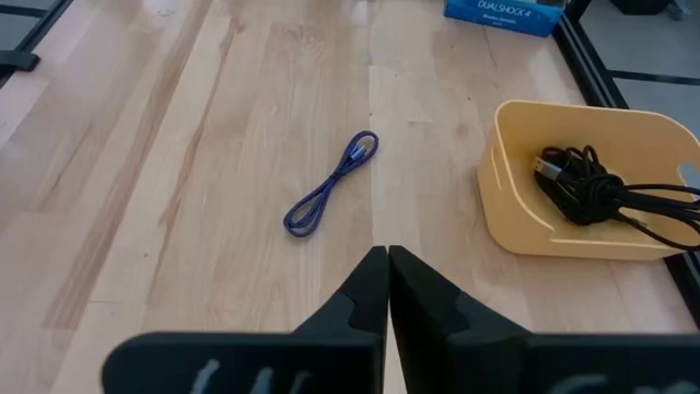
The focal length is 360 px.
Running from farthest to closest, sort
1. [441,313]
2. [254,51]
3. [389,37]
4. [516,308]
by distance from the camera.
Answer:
[389,37] → [254,51] → [516,308] → [441,313]

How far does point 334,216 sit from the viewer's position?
346 millimetres

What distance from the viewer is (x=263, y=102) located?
422 mm

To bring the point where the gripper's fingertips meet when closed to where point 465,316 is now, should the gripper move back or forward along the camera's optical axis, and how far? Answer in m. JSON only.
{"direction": "back", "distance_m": 0.047}

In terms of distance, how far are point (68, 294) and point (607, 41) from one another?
8.648ft

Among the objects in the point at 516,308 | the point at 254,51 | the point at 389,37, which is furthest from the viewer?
the point at 389,37

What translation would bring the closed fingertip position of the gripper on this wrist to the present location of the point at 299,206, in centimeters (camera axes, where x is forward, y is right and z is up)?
(23.2, -6.1, 1.2)

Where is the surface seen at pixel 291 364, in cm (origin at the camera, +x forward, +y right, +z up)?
(3.6, -0.6, -1.7)

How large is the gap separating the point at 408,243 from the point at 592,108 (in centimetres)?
22.9

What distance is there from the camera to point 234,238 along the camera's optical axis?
0.324 meters

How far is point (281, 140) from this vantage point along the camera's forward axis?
0.392m

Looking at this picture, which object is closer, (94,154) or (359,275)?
(359,275)

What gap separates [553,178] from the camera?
0.363m

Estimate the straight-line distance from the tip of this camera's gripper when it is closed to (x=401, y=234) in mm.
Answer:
238

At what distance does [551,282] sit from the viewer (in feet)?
1.084

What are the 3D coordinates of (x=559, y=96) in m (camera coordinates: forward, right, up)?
(0.482, 0.284, 0.141)

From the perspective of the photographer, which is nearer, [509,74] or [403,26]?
[509,74]

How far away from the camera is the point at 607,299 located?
32.7 cm

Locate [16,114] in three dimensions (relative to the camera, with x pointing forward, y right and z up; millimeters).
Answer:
(378, -360, 92)

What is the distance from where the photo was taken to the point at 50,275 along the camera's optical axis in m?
0.290

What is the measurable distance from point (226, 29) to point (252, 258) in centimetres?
35.3

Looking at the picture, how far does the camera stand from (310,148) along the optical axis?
15.35 inches

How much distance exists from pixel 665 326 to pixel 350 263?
289 millimetres

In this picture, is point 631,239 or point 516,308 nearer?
point 516,308

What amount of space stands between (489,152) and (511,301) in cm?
13.9

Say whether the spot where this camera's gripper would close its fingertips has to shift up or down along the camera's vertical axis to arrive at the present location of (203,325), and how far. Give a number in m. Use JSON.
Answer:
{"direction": "down", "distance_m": 0.081}

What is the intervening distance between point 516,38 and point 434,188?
34.0 cm
